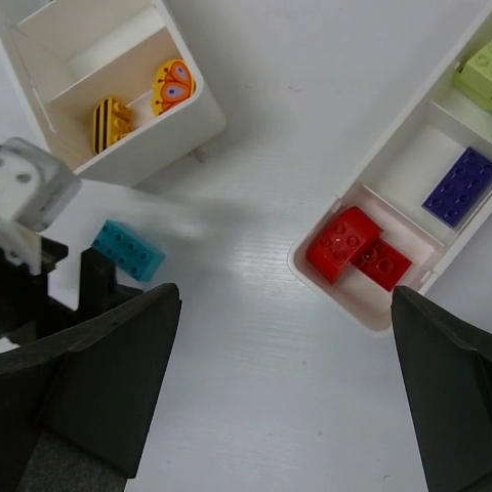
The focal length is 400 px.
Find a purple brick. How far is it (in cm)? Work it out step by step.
Pixel: (461, 187)
Edge pixels: (437, 217), (485, 158)
Apparent size = √((485 - 437)² + (217 - 158)²) = 76 px
Actual size ≈ 6.4 cm
Depth = focal length × actual size / apparent size = 400 × 6.4 / 76 = 33.7 cm
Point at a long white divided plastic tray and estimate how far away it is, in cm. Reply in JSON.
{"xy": [441, 123], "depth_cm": 34.2}
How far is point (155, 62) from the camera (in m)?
0.371
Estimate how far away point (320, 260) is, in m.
0.329
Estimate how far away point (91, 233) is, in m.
0.410
